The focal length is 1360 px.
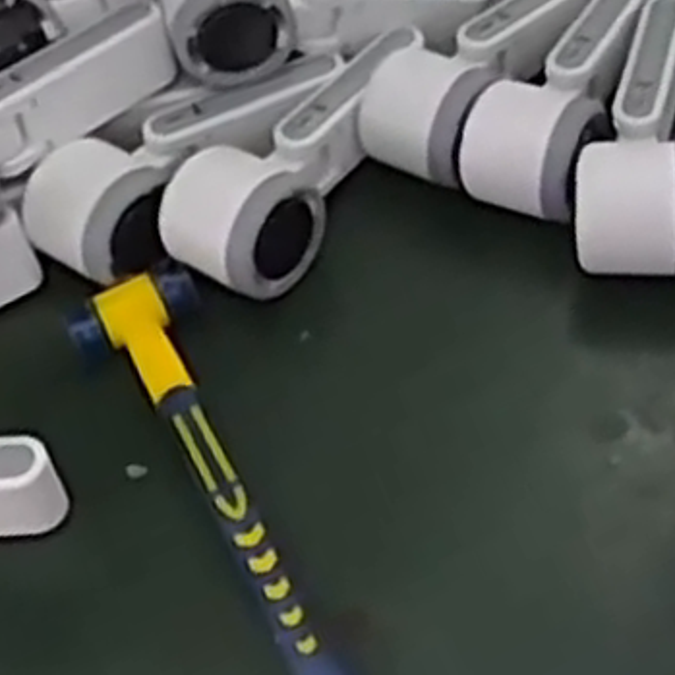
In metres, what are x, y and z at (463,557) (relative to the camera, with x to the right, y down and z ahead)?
(0.050, 0.087, 0.547)

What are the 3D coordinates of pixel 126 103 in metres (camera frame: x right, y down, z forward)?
(-0.099, -0.111, 0.646)

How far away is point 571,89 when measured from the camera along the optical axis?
612 millimetres

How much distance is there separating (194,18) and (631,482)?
28.6cm

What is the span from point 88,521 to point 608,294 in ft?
0.790

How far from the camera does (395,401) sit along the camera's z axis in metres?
0.615

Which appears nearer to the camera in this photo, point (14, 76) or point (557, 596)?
point (557, 596)

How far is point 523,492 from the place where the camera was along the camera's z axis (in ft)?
1.821

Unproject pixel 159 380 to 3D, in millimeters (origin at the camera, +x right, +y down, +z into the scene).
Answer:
(-75, 17, 589)

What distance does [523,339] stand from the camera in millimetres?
599

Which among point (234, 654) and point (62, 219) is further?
point (62, 219)

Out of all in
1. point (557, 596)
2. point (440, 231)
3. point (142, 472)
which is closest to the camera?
point (557, 596)

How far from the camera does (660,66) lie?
62.3cm

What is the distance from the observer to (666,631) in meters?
0.495

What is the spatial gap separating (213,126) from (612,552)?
26.9cm

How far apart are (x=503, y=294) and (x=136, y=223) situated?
16.8 cm

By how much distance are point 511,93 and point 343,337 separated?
137 millimetres

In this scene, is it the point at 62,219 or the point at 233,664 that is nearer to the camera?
the point at 233,664

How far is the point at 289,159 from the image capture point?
24.47 inches

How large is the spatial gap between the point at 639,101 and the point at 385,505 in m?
0.214

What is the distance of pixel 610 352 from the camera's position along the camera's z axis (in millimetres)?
576

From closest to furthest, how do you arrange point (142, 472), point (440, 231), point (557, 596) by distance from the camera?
point (557, 596) < point (142, 472) < point (440, 231)

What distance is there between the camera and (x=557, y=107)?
1.960 ft
